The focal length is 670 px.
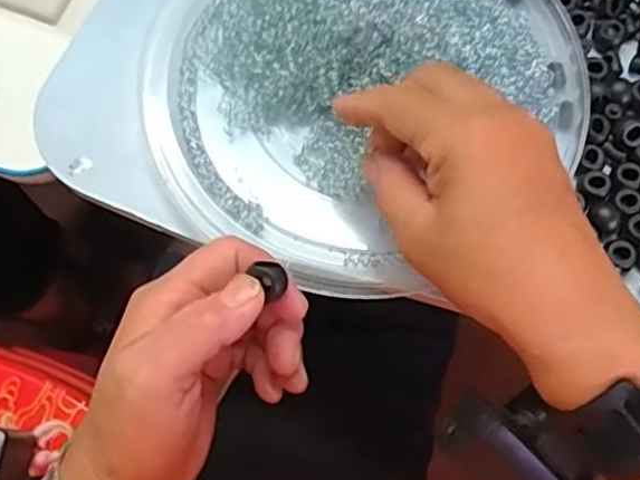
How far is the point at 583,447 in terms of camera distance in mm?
254

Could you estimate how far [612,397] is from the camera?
9.40 inches

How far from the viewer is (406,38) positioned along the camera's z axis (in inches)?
13.48

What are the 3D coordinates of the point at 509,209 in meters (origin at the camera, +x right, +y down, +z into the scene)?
(0.071, -0.011, 0.245)

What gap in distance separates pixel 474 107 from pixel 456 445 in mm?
141

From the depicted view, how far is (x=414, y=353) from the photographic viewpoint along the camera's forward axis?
50.0 centimetres

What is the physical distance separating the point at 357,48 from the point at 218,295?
0.504ft

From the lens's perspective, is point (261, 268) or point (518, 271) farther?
point (261, 268)

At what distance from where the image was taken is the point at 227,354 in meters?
0.328

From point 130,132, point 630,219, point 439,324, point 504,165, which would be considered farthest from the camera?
point 439,324

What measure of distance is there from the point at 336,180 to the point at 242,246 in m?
0.089

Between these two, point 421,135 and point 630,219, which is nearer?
point 421,135

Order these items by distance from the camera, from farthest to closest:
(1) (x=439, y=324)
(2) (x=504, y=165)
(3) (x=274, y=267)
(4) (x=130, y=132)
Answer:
(1) (x=439, y=324) → (4) (x=130, y=132) → (3) (x=274, y=267) → (2) (x=504, y=165)

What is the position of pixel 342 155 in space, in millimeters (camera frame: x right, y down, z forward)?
(13, -45, 362)

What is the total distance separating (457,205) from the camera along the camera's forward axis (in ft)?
0.826

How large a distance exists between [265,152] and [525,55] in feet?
0.502

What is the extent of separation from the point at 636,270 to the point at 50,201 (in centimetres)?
64.4

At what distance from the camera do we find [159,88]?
1.233 ft

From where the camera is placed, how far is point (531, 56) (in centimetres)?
36.7

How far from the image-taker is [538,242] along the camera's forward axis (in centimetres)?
24.4

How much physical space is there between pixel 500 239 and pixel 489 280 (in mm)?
17

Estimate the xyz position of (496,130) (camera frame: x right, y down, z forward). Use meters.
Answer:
(0.067, -0.041, 0.249)

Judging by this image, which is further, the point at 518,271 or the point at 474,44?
the point at 474,44
